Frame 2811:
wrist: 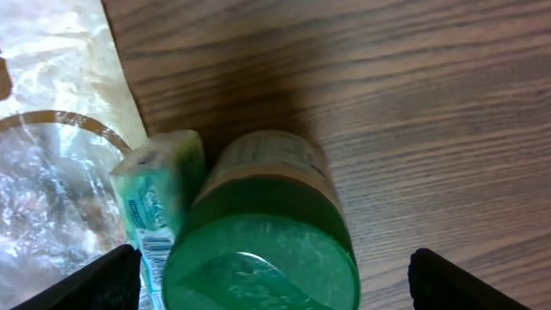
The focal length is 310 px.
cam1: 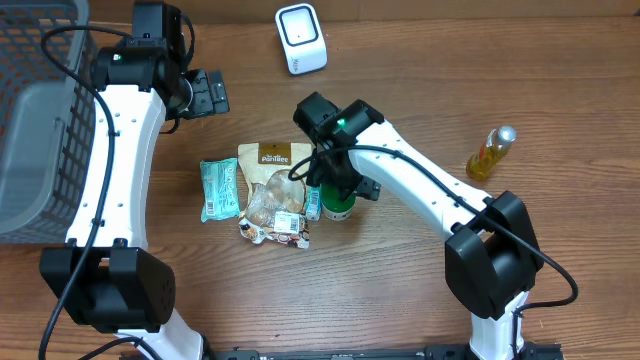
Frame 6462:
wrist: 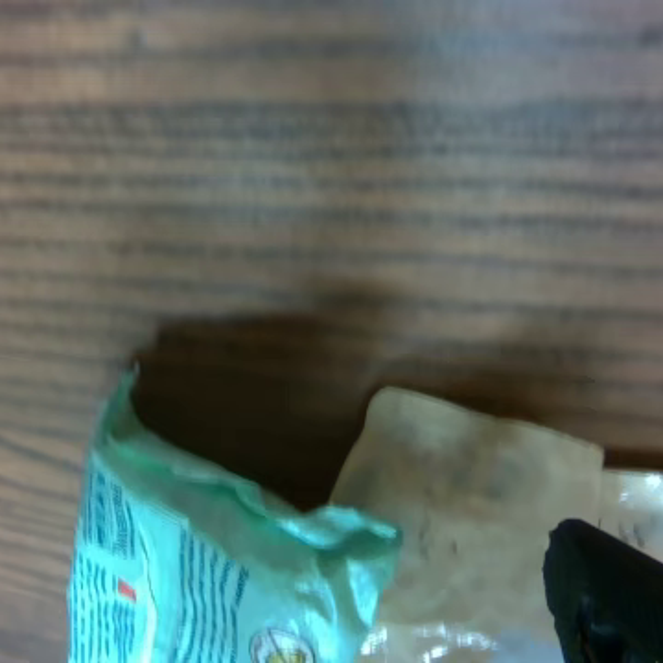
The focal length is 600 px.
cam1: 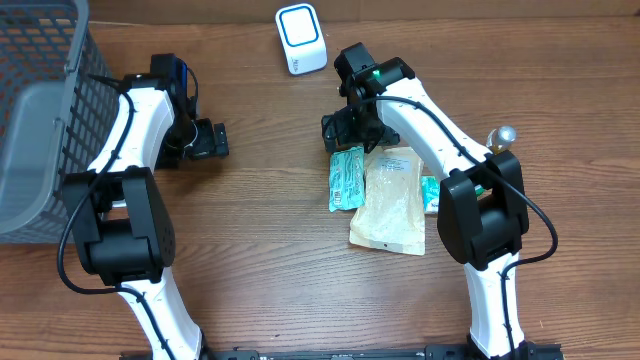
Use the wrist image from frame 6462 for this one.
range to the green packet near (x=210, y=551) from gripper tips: 0.021 metres
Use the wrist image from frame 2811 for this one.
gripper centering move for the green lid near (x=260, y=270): left 0.006 metres; down 0.001 metres
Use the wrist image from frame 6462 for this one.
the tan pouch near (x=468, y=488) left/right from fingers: right 0.042 metres
